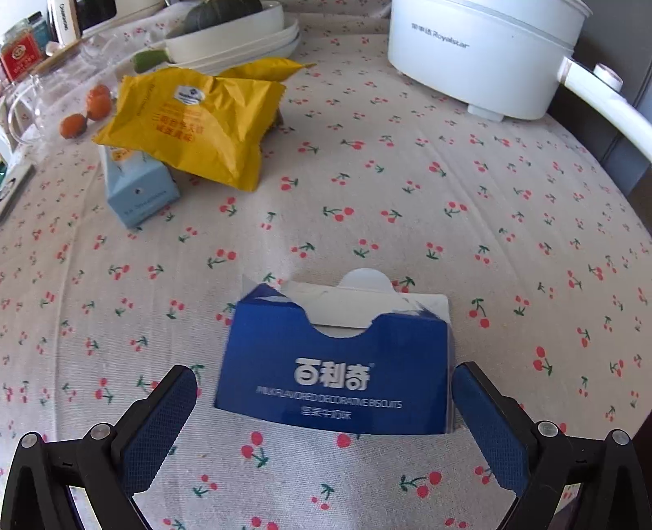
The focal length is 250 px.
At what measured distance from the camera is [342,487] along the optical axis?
94 millimetres

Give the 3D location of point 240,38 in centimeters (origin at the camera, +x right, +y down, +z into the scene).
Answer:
(-8.7, -25.0, 21.1)

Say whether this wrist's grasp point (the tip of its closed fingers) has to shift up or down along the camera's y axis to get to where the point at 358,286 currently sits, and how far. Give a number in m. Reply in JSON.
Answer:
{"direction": "up", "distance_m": 0.029}

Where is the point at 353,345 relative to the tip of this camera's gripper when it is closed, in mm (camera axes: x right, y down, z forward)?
(12, -5, -16)

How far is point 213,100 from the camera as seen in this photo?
0.475 ft

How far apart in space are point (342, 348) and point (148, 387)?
4.07 inches

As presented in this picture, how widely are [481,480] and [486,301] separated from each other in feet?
0.316

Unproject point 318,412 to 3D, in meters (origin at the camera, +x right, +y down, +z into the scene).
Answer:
(-0.001, 0.057, 0.100)

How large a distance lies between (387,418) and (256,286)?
0.090m

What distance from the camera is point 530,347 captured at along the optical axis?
4.64 inches

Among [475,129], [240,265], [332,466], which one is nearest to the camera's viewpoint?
[332,466]

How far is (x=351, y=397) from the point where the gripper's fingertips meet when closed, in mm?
32

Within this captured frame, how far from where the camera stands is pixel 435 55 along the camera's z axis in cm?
20.3

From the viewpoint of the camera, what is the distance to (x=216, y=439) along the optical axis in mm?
104

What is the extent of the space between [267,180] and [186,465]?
175mm

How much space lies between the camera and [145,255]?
155 millimetres

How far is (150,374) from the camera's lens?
4.64 inches

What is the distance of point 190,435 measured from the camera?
4.10 inches

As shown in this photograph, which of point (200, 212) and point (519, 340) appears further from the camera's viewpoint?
point (200, 212)

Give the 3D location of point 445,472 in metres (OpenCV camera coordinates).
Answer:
(0.057, 0.093, 0.093)

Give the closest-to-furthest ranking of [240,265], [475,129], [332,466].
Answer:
1. [332,466]
2. [240,265]
3. [475,129]

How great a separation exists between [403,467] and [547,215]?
0.657 ft

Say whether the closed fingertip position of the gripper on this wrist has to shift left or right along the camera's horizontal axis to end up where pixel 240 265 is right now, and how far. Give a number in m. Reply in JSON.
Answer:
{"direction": "left", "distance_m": 0.045}

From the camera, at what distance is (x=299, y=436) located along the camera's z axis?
0.106 metres

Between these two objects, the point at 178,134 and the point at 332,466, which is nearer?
the point at 332,466

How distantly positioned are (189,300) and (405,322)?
11.1 cm
